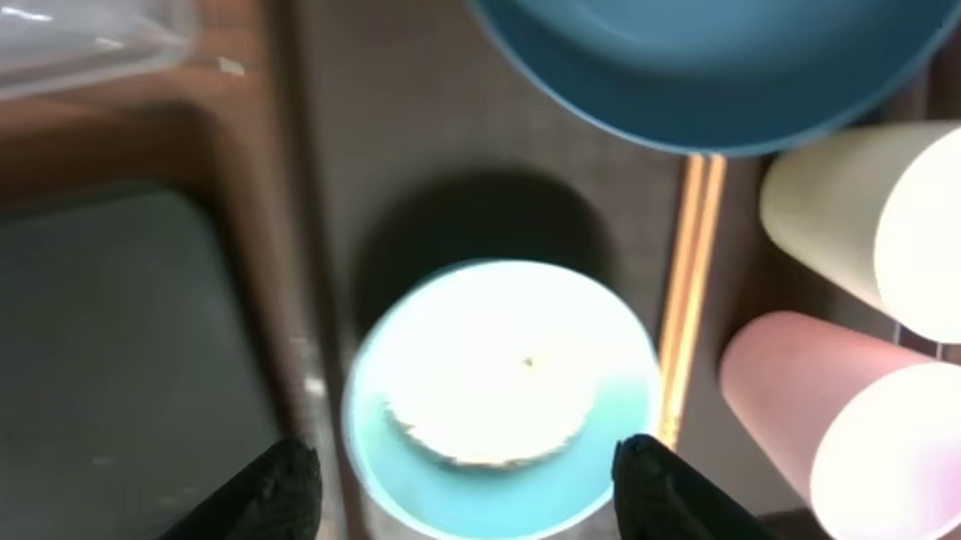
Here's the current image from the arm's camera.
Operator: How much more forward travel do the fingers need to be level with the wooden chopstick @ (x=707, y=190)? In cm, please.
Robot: 18.0 centimeters.
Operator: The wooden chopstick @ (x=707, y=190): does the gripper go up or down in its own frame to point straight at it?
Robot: Down.
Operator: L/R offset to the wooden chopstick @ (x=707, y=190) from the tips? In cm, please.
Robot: Right: 10.7 centimeters.
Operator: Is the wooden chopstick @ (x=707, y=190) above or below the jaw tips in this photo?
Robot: Above.
